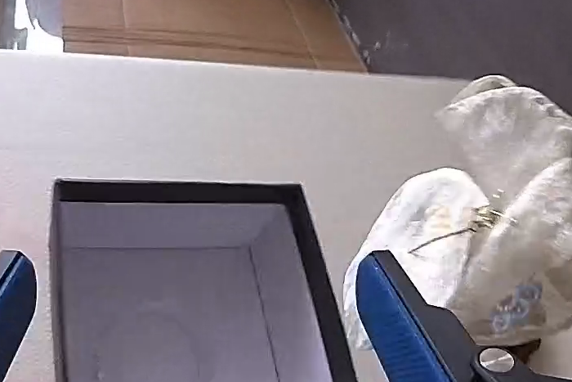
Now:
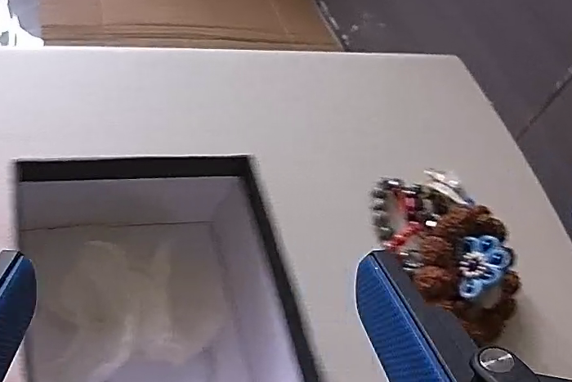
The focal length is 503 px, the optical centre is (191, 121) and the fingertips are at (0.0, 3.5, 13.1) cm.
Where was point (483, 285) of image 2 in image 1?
[513, 319]
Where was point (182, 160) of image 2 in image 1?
[227, 186]
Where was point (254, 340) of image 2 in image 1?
[292, 375]
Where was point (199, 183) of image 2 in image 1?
[243, 210]
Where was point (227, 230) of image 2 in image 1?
[267, 259]
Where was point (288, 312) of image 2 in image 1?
[329, 347]
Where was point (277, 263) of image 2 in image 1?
[322, 298]
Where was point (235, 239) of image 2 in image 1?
[277, 270]
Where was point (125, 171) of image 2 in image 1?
[168, 195]
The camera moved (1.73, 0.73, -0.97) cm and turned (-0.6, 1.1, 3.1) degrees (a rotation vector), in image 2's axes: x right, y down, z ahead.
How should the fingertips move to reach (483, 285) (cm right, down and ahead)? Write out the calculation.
In image 1: (513, 319)
Lens distortion: too large to triangulate
Depth by eye: about 22.9 cm
Right of the camera: about 15.8 cm
Down from the camera: about 8.8 cm
Offset = (right, down, depth) - fingertips = (15.8, 8.8, 22.9) - (0.0, 3.5, 13.1) = (15.8, 5.3, 9.8) cm
Between the fingers? no
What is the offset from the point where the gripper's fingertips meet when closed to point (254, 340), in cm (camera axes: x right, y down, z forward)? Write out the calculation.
In image 1: (292, 375)
Lens distortion: too large to triangulate
Depth by eye: about 20.5 cm
Right of the camera: about 2.8 cm
Down from the camera: about 9.6 cm
Offset = (right, down, depth) - fingertips = (2.8, 9.6, 20.5) - (0.0, 3.5, 13.1) = (2.8, 6.1, 7.4) cm
Between the fingers? no
